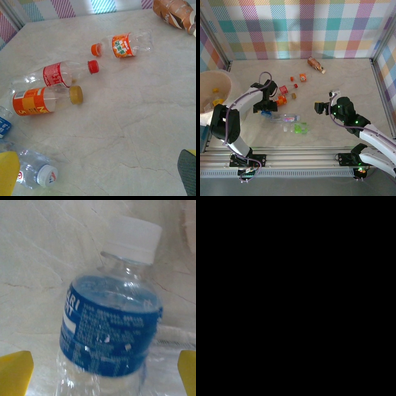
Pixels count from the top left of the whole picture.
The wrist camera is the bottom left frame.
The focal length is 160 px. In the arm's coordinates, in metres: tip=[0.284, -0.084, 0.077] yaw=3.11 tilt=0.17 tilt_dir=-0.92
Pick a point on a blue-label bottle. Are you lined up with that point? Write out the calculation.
Blue-label bottle: at (110, 335)
Spot straight below the gripper: (105, 359)
Error right in the image ~ 0.003 m
Error up in the image ~ 0.019 m
Image right, in the arm's axes = (cos(yaw), sin(yaw)) = (cos(3.11), sin(3.11)) = (-1.000, 0.032)
Image up, in the arm's axes = (-sin(yaw), cos(yaw)) = (-0.032, -1.000)
Move = error right * image right + error up * image up = 0.003 * (-1.000, 0.032) + 0.019 * (-0.032, -1.000) = (-0.004, -0.019) m
Target = tip + move = (0.284, -0.084) + (-0.004, -0.019) = (0.280, -0.103) m
Distance to move = sqrt((-0.004)**2 + (-0.019)**2) = 0.019 m
Lined up (within 0.02 m)? 0.019 < 0.02, so yes
